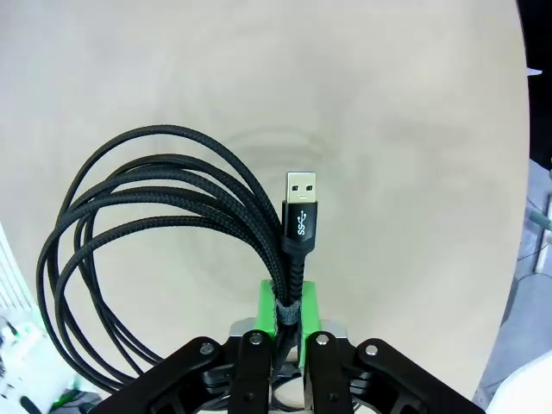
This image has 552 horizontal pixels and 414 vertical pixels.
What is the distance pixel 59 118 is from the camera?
0.226m

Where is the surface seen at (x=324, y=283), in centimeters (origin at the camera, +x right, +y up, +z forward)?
(4.5, -6.6, 29.2)

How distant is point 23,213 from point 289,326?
1.012 feet

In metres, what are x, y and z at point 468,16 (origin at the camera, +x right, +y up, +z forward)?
(0.173, 0.180, 0.204)

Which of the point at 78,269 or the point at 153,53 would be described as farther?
the point at 78,269

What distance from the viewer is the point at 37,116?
222mm

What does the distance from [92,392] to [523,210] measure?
2.852ft

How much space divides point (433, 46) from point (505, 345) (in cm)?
199.6

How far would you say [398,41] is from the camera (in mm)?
215

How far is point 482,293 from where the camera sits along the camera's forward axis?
0.309 m

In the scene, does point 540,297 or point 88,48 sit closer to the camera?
point 88,48

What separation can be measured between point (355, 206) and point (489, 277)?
0.200 metres

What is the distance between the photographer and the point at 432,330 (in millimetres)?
324

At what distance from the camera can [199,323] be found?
307mm

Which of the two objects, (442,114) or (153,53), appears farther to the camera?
(442,114)

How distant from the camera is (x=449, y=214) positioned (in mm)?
271

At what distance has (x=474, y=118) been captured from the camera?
23.8 cm

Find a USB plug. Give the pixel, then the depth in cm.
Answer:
(300, 208), 11.8 cm
